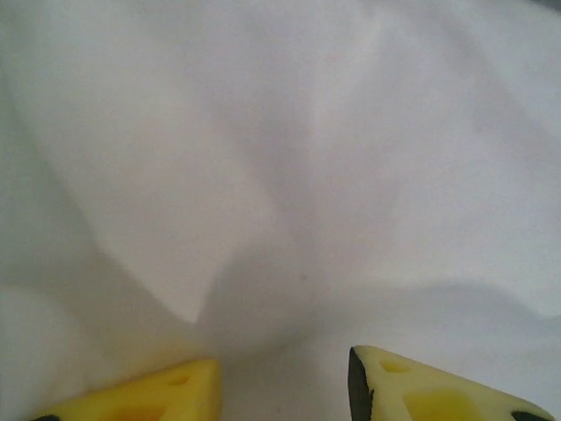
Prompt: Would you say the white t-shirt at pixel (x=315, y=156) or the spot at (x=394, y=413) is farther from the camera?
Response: The white t-shirt at pixel (x=315, y=156) is the more distant one.

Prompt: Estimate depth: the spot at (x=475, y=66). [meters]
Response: About 0.165 meters from the camera.

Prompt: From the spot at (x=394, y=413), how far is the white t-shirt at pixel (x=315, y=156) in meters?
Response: About 0.084 meters.

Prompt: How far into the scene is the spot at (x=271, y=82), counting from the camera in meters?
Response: 0.126 meters or so.

